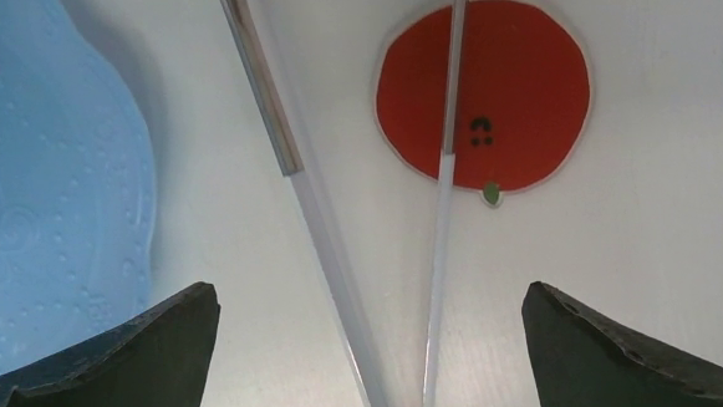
distance from fingertips to the red round coaster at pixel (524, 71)? [mm] 122 mm
